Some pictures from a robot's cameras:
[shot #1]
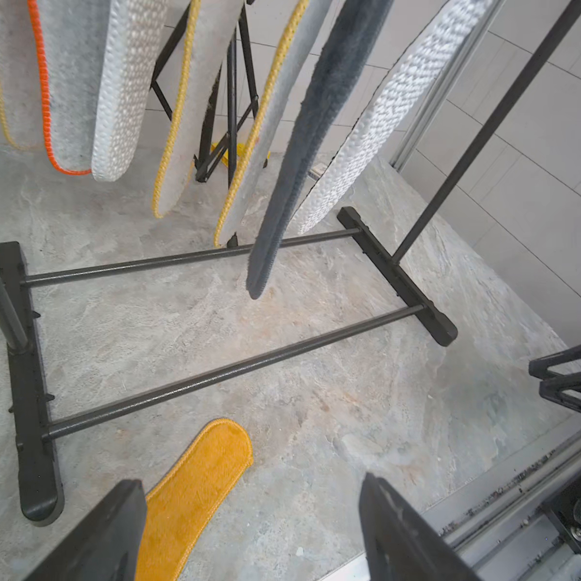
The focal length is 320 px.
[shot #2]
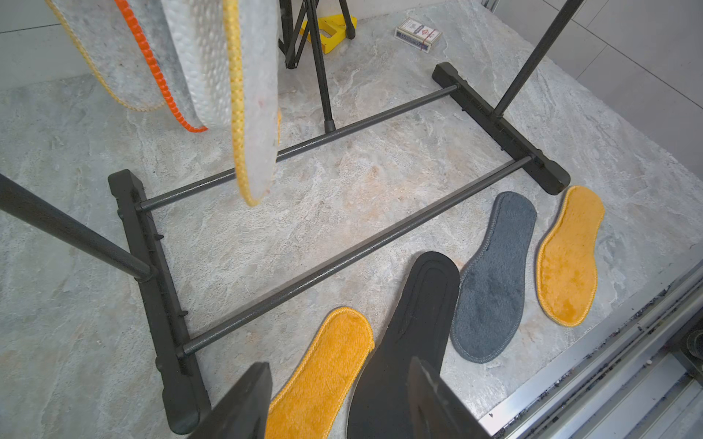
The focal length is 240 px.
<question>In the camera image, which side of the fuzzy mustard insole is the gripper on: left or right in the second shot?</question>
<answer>Left</answer>
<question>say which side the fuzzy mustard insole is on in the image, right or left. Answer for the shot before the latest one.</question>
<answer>Left</answer>
